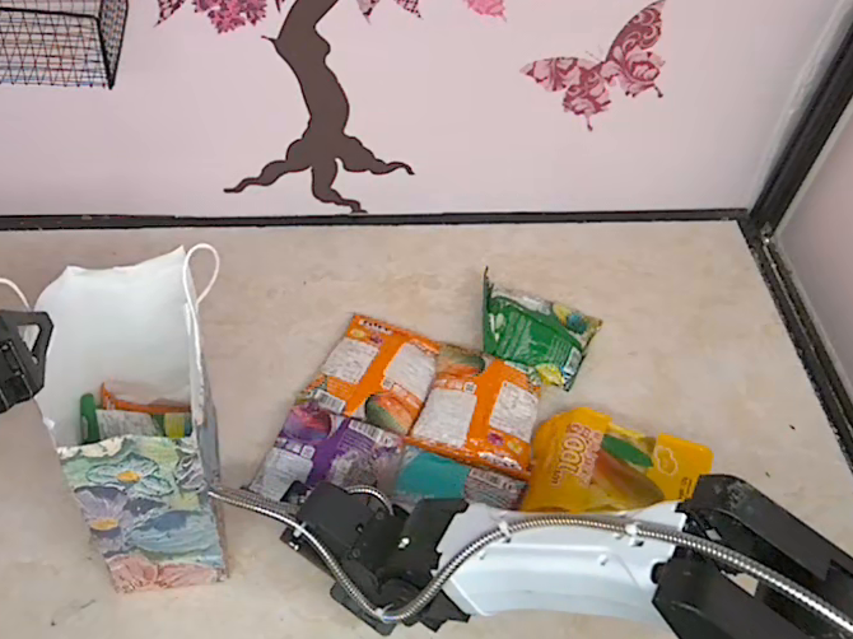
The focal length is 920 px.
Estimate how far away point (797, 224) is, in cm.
125.7
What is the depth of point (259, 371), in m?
1.085
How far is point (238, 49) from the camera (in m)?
1.092
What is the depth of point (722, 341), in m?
1.096
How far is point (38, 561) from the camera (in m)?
0.929
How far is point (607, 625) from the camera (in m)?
0.893
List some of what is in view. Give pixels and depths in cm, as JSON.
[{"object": "green snack bag", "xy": [550, 340], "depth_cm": 105.7}, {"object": "black wire basket", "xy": [47, 14], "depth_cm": 83.0}]
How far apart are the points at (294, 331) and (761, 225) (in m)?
0.674
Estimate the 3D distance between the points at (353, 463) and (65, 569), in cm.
30.9
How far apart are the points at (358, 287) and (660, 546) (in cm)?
68.3
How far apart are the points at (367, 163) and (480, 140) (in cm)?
15.0
